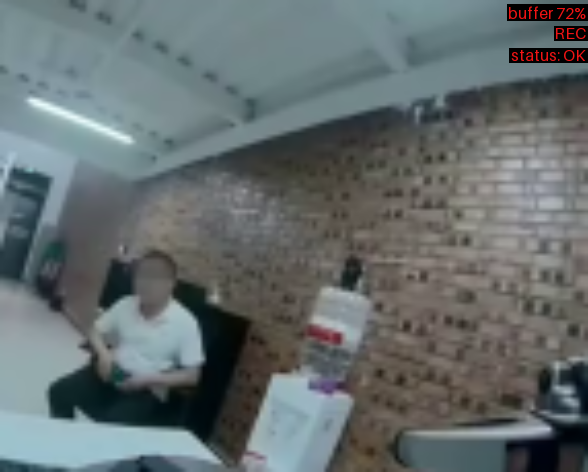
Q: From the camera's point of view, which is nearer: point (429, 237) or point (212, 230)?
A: point (429, 237)
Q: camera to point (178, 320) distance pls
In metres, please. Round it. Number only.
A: 1.5
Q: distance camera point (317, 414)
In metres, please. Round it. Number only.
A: 1.4
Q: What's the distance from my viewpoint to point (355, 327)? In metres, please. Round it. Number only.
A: 1.6
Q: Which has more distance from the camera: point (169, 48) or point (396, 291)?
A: point (169, 48)
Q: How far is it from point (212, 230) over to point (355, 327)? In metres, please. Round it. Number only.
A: 1.6
